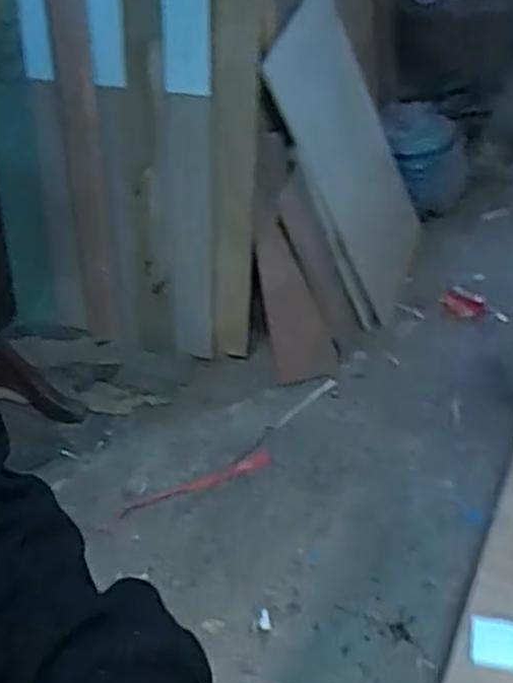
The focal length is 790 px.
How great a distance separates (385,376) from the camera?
6.257 feet

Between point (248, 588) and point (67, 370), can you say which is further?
point (67, 370)

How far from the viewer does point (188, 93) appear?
1831 millimetres

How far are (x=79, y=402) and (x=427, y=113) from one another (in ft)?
4.38

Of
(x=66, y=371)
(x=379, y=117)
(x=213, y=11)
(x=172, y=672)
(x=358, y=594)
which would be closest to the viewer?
(x=172, y=672)

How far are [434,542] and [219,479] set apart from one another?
46.9cm

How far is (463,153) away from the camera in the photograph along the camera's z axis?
2.32 m

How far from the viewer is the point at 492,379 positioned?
1915 millimetres

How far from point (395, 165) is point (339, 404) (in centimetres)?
78.6

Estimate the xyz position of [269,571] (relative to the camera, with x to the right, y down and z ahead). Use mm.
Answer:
(28, 471, 1574)

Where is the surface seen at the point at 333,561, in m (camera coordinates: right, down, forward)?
(0.159, 0.455, 1.596)

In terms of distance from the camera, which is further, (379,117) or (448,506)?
(379,117)

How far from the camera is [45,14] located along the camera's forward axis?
184.8 cm

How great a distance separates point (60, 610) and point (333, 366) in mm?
1587

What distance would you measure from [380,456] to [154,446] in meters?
0.52

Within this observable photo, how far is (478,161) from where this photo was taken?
8.033 feet

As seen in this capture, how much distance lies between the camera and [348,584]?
1.55m

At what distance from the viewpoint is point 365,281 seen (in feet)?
6.59

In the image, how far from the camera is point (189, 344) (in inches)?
79.40

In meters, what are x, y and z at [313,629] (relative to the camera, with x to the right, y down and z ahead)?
(0.110, 0.553, 1.470)

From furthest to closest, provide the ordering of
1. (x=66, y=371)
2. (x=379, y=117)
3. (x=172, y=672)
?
(x=379, y=117), (x=66, y=371), (x=172, y=672)

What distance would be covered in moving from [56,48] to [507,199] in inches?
51.09

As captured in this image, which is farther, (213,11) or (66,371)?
(66,371)
